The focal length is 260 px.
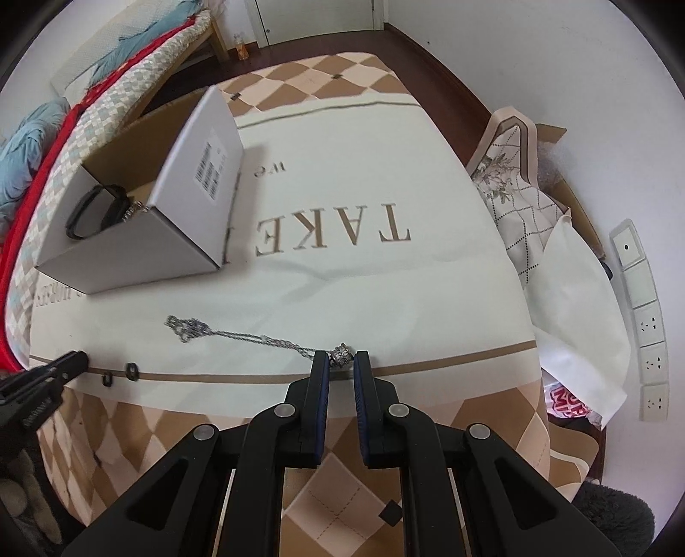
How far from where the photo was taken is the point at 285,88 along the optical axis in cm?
22.4

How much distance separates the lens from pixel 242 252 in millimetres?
159

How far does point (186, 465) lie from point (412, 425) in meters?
0.07

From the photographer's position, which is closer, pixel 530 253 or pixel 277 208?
pixel 277 208

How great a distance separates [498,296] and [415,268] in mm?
54

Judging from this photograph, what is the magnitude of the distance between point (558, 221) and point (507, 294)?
0.50 meters

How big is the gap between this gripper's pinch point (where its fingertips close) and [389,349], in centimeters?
2.5

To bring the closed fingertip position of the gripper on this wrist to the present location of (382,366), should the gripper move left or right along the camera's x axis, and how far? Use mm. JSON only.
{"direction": "right", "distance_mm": 20}

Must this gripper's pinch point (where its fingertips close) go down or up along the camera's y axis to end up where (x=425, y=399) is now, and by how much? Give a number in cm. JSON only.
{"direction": "down", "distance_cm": 1.9}

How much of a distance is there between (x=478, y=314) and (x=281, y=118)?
0.23 metres

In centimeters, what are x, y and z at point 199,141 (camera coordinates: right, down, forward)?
(-8.3, -8.8, 12.1)

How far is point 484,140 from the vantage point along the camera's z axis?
0.41m

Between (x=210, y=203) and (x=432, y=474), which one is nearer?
(x=432, y=474)

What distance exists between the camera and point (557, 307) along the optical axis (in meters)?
0.35

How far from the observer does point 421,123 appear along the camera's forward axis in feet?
0.62

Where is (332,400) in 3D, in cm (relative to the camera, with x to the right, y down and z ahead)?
(-0.4, 5.6, 12.8)

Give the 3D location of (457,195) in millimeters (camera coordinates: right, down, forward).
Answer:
(81, -66, 162)

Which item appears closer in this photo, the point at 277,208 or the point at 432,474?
the point at 432,474

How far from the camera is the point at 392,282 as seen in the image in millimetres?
145

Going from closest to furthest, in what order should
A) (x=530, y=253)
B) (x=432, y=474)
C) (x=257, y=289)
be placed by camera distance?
(x=432, y=474), (x=257, y=289), (x=530, y=253)

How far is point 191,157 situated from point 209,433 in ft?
0.44

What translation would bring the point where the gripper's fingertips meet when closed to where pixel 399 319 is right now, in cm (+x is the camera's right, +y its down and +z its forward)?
(3.0, -2.1, 0.9)

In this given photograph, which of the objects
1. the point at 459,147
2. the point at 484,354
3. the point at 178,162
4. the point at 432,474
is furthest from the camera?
the point at 459,147

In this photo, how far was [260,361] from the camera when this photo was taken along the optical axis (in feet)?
0.45

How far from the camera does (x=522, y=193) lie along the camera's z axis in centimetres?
44.9

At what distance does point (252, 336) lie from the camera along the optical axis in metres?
0.14

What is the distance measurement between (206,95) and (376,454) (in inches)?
8.35
